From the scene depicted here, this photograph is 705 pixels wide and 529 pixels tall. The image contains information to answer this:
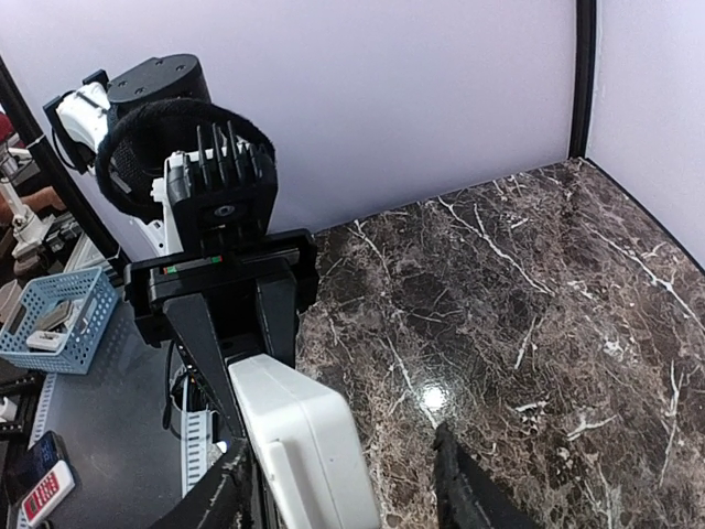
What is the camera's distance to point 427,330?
0.493 metres

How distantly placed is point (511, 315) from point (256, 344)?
1.294ft

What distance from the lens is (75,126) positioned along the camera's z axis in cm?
33.0

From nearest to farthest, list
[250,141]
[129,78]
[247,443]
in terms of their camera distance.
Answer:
[247,443], [250,141], [129,78]

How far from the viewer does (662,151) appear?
1.547 ft

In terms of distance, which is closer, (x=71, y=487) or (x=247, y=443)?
(x=247, y=443)

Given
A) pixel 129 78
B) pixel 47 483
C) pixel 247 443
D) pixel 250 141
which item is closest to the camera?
pixel 247 443

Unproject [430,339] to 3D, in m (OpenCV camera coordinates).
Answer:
(0.116, 0.098, 0.482)

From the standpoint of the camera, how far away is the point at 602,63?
0.540 metres

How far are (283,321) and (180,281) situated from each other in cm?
5.2

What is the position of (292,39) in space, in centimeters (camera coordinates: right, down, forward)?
(-7.5, -34.2, 49.8)

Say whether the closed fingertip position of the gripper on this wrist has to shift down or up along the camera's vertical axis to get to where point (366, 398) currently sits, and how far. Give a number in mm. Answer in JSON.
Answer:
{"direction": "down", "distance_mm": 111}

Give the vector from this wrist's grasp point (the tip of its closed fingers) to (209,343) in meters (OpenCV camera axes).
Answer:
(-0.058, -0.018, 0.061)

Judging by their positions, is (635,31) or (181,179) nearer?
(181,179)

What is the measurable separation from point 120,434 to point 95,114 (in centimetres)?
45.1

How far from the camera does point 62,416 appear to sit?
511 millimetres

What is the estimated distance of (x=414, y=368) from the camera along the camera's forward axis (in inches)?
18.06

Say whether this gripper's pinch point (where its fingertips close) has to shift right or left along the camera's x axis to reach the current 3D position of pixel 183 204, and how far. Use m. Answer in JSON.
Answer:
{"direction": "left", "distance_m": 0.050}

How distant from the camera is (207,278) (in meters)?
0.168

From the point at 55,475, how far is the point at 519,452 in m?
0.663

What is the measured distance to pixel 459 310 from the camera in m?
0.503

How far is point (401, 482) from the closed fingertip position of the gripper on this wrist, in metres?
0.334

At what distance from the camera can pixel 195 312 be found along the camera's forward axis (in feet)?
0.516

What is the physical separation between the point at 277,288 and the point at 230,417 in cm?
6.3

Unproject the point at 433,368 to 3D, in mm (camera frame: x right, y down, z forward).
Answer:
(114, 129, 453)

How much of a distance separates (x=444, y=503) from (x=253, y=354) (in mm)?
117

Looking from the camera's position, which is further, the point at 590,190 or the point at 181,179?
the point at 590,190
